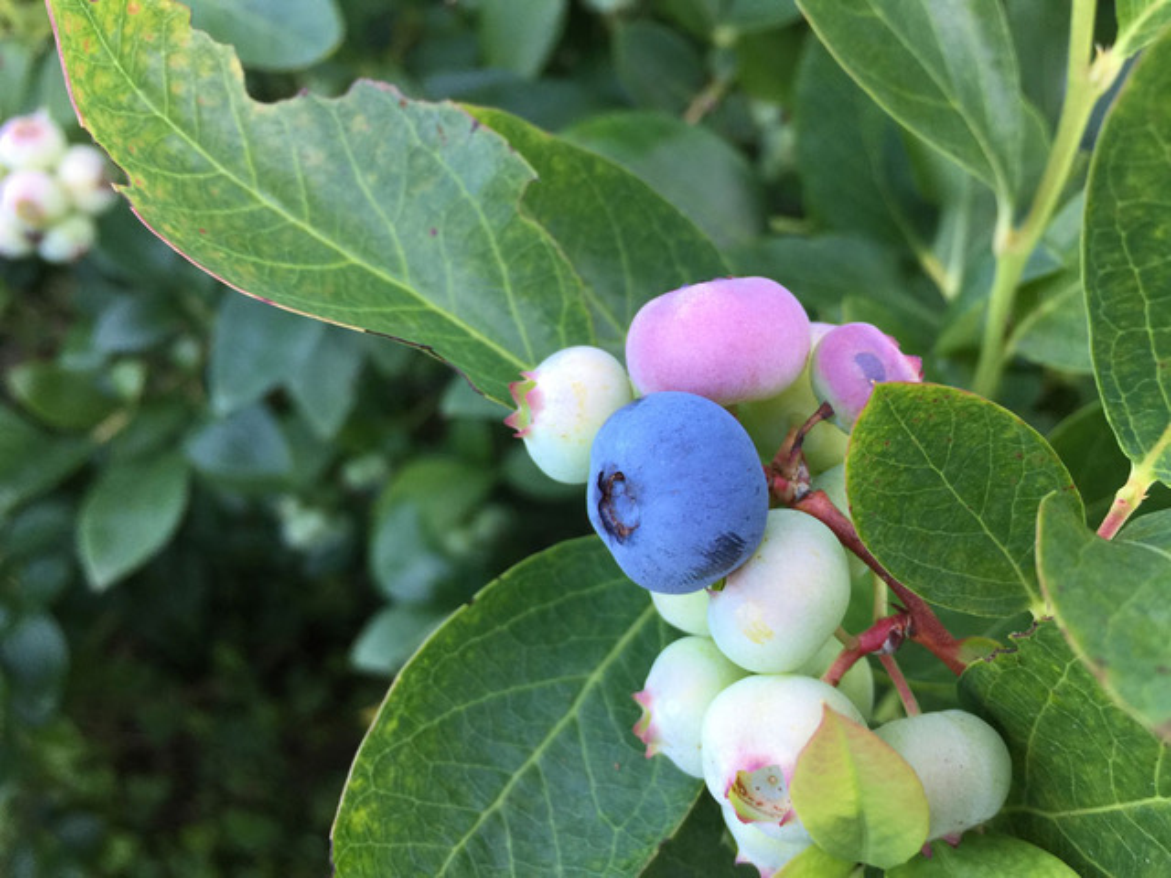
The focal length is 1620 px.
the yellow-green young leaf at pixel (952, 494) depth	5 inches
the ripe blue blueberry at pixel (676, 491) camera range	4 inches
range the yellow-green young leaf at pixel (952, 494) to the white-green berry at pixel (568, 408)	1 inch
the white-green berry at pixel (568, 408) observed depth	5 inches
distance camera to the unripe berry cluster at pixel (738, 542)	4 inches
